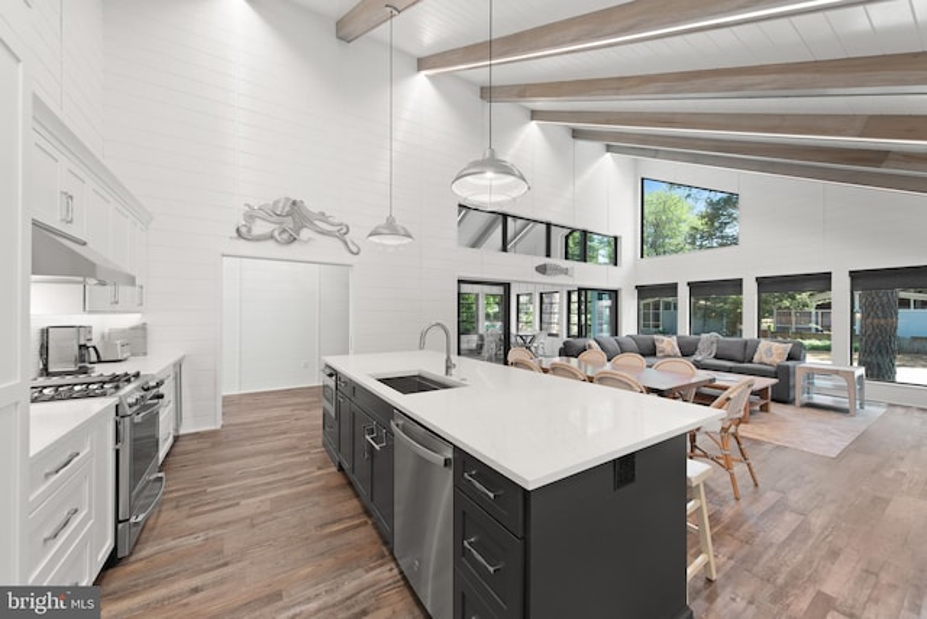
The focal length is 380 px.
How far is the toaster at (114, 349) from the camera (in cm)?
334.0
